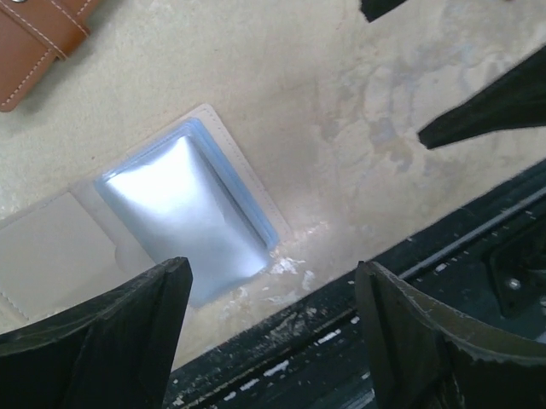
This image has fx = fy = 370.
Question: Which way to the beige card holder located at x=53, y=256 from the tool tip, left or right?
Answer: left

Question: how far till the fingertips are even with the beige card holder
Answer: about 3.7 cm

